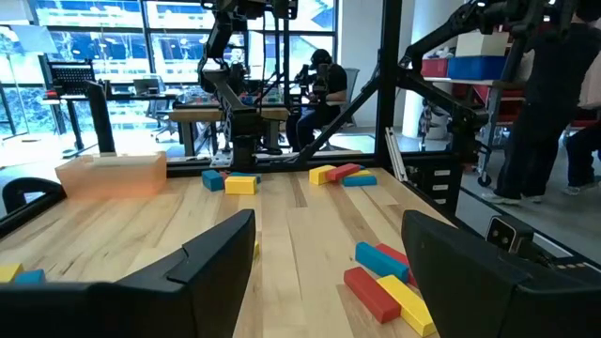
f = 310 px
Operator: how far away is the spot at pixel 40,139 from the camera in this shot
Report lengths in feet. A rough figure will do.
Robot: 12
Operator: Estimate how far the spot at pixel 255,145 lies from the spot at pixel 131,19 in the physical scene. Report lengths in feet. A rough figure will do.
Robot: 12
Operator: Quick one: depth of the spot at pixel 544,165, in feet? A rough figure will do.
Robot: 7
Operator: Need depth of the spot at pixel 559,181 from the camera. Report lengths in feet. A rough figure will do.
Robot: 9
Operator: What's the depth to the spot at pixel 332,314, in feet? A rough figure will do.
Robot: 1
